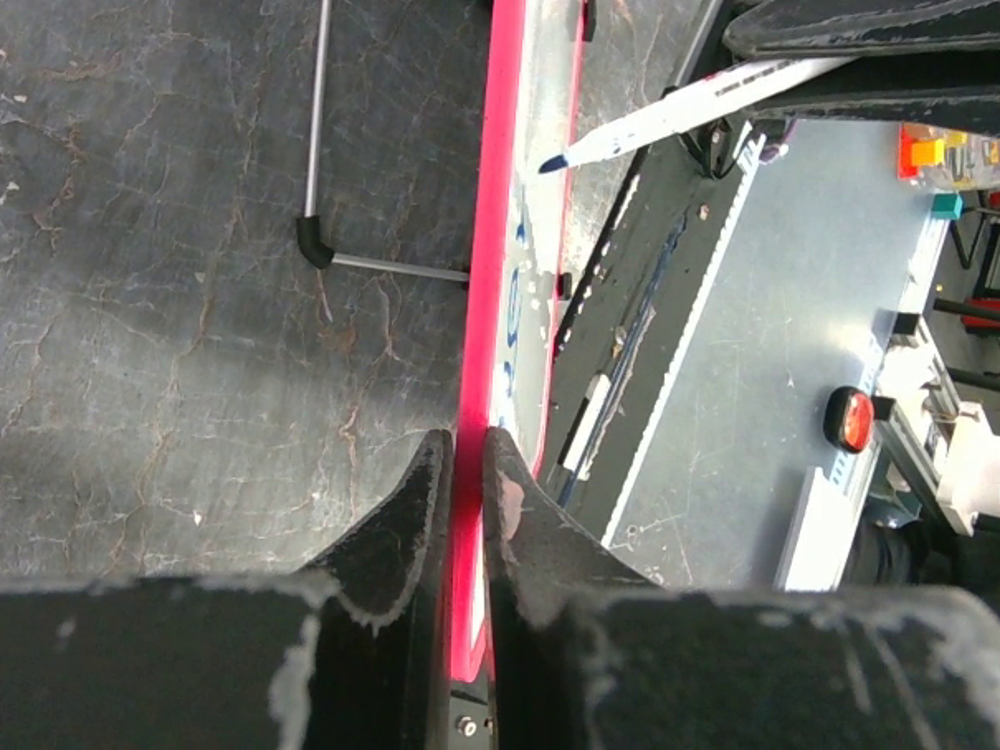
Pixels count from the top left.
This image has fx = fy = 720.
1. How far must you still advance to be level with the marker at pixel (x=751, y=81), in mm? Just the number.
78
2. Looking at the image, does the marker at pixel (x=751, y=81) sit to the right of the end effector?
Yes
